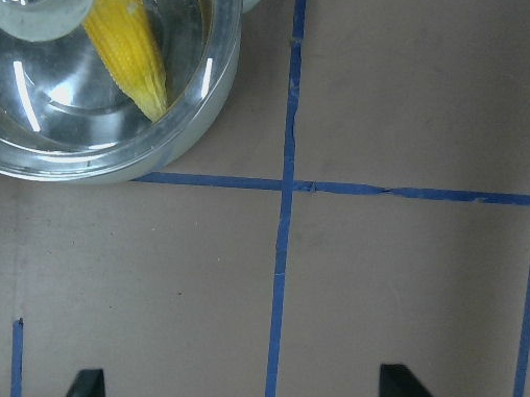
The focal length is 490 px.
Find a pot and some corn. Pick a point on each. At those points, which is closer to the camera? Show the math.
Pot: pixel (30, 110), depth ≈ 39.7 cm
Corn: pixel (116, 25), depth ≈ 34.8 cm
Comparison: 34.8 < 39.7
Answer: corn
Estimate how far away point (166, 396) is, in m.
0.46
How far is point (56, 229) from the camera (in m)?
0.45
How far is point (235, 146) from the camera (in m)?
0.44
